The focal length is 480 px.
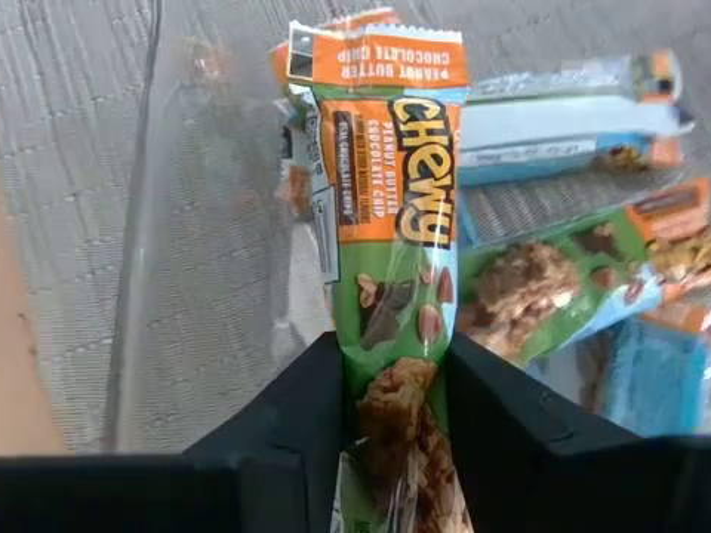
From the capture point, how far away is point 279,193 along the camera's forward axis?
6.81 inches

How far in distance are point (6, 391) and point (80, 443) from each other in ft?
0.103

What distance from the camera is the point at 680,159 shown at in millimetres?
167

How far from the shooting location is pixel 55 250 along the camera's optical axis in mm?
167

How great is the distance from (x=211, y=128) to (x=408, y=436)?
14.0cm

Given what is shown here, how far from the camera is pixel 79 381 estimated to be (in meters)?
0.156

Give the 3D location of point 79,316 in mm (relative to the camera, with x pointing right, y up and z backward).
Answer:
(-95, -17, -162)

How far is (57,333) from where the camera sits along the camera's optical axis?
160 mm

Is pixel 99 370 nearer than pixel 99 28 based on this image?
Yes

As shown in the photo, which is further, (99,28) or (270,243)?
(99,28)

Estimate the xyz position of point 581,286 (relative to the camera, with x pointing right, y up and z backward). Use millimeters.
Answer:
(60, -5, -129)

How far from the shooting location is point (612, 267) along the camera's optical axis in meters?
0.132

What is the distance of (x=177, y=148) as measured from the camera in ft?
0.582

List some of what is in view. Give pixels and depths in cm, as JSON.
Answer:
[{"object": "orange-topped granola bar", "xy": [394, 222], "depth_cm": 9.1}]

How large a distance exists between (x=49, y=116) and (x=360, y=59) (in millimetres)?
147

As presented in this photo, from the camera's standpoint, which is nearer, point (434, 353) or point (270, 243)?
point (434, 353)

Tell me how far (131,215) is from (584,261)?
0.490 feet

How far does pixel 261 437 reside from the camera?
0.199 feet
